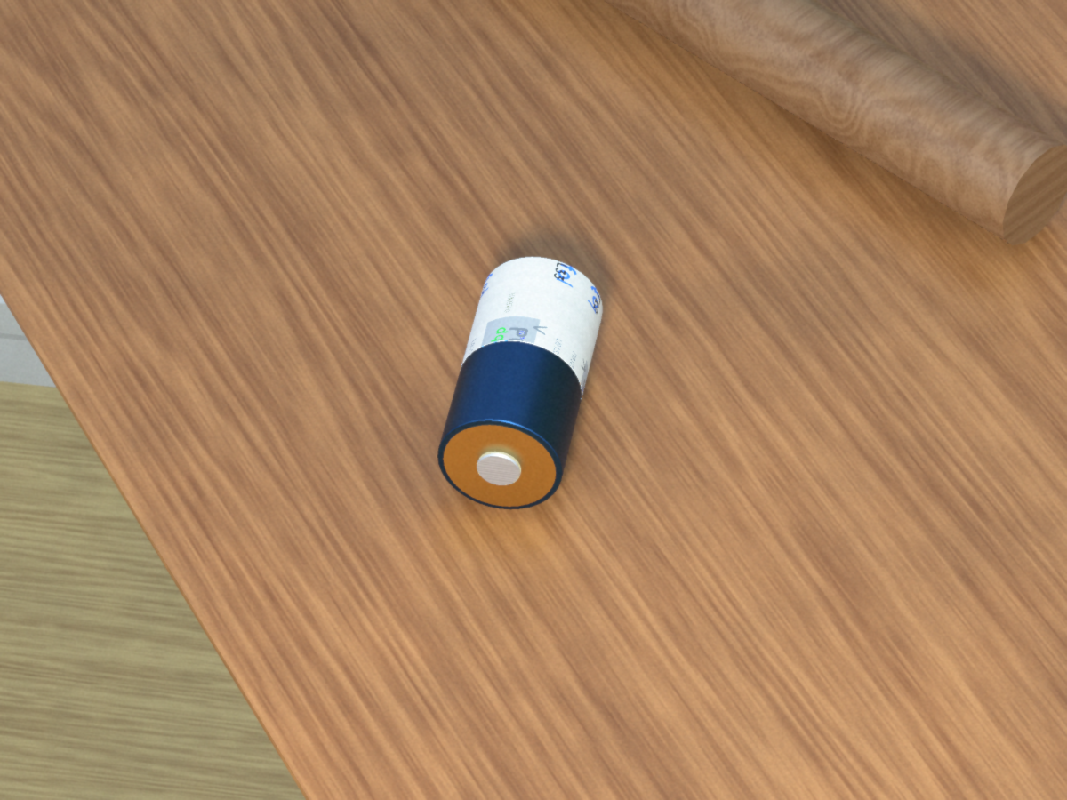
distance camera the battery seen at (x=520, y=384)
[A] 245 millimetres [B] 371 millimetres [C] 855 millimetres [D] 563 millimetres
C
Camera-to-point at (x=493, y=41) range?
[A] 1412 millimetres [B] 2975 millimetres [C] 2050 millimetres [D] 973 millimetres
D
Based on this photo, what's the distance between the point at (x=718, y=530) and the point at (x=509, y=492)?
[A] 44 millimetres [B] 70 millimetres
A
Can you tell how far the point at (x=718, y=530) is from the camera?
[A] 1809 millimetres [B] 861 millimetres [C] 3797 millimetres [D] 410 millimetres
B
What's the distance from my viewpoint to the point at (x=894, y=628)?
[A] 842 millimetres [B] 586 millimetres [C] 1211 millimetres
A
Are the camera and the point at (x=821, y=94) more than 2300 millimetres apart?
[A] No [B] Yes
A
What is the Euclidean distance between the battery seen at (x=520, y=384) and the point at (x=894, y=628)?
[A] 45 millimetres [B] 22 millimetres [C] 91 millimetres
C
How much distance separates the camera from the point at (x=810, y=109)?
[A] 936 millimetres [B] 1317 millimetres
A
